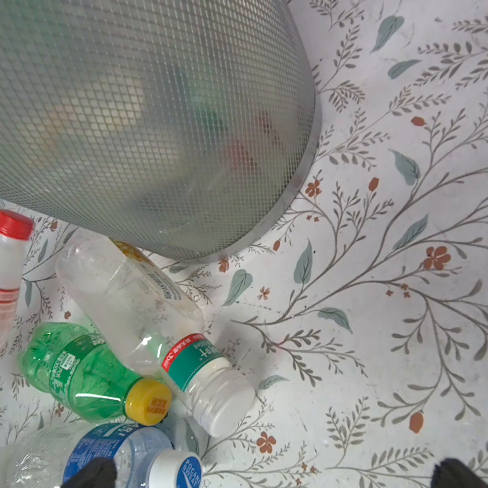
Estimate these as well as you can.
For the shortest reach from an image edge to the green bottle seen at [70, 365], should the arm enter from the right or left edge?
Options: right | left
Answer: left
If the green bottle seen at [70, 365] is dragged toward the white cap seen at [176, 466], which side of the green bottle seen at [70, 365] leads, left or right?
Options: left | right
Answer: right
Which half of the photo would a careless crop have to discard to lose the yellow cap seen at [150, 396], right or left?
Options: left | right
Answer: left
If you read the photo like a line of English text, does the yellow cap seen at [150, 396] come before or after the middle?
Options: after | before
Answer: before
